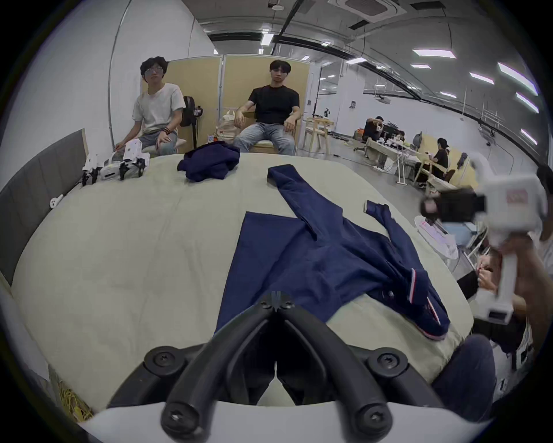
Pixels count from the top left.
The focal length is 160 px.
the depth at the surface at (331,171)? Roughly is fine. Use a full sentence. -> Relative to the camera, the surface at (331,171) sits at a depth of 85 centimetres.
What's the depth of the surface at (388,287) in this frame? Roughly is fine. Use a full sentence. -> By my estimate, the surface at (388,287) is 28 centimetres from the camera.
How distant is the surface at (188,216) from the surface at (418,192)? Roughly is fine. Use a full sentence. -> As the crow flies, the surface at (418,192) to the surface at (188,216) is 372 centimetres.
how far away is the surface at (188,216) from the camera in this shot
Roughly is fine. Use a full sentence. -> By my estimate, the surface at (188,216) is 41 centimetres from the camera.
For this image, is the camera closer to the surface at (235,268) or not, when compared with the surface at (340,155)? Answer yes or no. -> Yes
